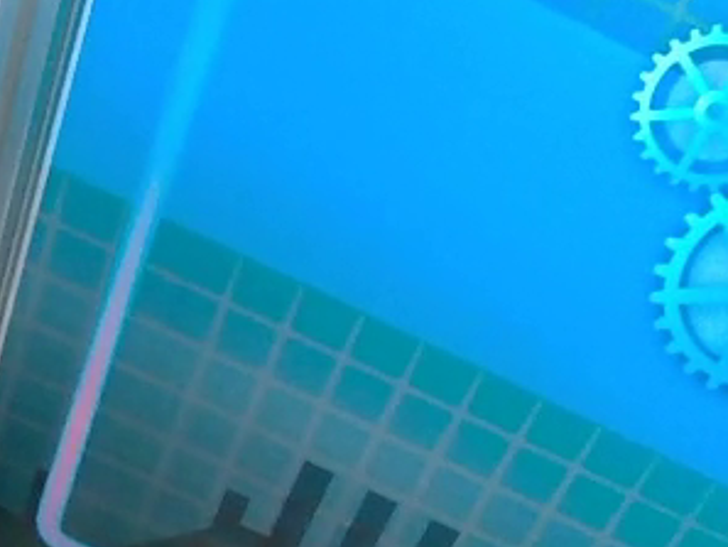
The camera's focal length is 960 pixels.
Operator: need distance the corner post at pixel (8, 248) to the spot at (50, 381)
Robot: approx 9.2 centimetres
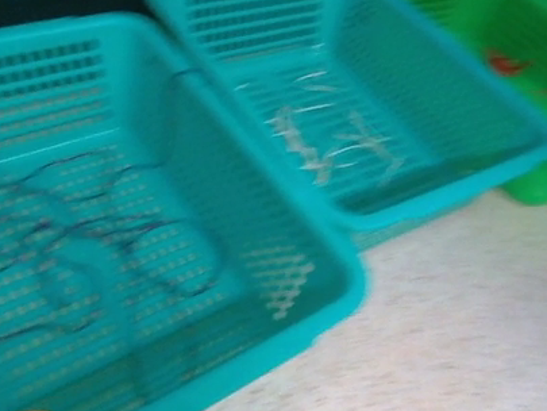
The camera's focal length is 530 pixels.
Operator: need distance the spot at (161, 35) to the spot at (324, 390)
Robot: approx 32.9 centimetres
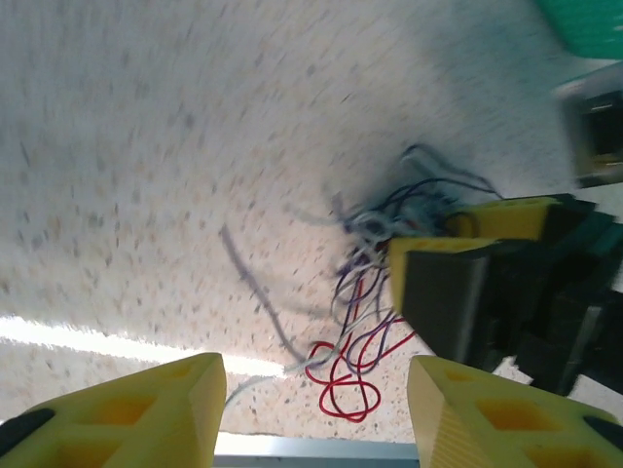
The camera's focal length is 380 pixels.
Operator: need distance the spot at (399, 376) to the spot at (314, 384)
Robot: approx 6.9 centimetres
